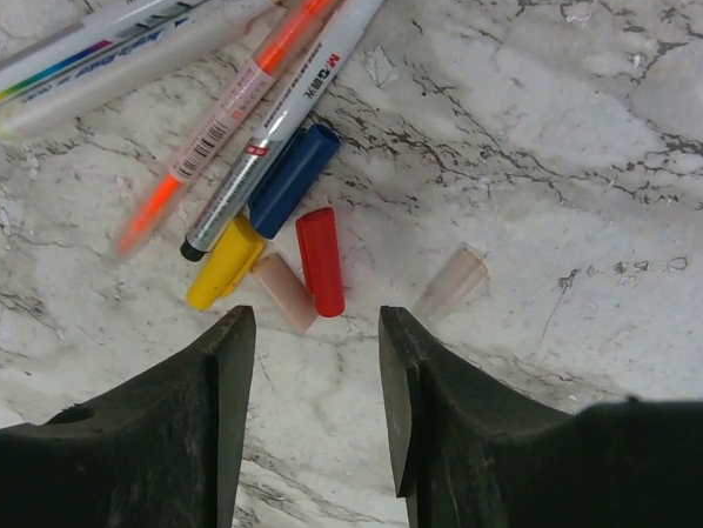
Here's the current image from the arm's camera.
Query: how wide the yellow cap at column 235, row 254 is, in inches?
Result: 0.6 in
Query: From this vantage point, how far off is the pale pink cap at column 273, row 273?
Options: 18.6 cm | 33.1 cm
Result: 18.6 cm
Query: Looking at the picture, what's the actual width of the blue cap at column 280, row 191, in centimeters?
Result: 1.4 cm
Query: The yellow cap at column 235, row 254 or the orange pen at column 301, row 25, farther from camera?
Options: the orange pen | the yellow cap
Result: the yellow cap
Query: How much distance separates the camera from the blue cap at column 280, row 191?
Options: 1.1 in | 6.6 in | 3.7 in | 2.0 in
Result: 6.6 in
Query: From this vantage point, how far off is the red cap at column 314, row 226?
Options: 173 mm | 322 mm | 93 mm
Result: 173 mm
